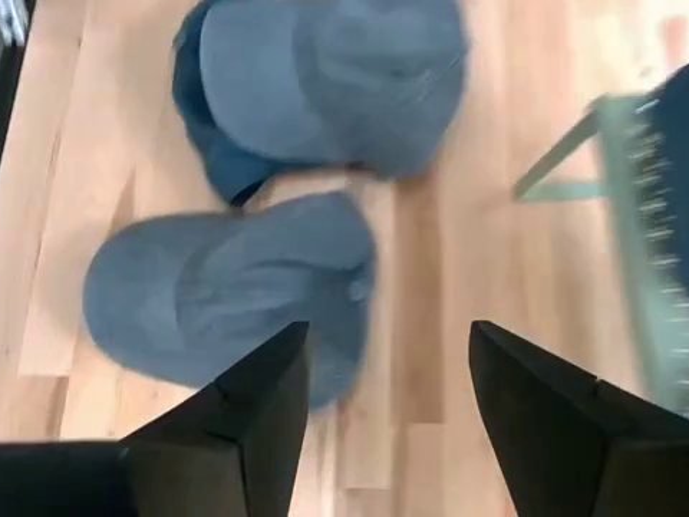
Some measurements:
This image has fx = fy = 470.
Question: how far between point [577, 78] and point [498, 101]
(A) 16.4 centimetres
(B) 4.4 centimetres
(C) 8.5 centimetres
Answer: (C)

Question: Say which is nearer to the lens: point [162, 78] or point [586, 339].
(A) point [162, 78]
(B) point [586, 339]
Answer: (B)

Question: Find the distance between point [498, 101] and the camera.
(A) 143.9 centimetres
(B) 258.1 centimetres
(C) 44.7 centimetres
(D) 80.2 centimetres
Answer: (C)

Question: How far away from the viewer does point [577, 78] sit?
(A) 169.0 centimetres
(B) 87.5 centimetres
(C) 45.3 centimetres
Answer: (C)

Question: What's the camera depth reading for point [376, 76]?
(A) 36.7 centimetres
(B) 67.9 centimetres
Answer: (A)

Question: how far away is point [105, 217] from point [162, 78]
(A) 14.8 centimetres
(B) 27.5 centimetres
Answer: (A)

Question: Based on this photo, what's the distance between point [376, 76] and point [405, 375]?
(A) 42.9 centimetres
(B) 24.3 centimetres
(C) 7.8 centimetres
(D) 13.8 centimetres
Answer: (B)

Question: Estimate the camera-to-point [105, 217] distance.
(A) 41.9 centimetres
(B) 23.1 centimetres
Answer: (A)

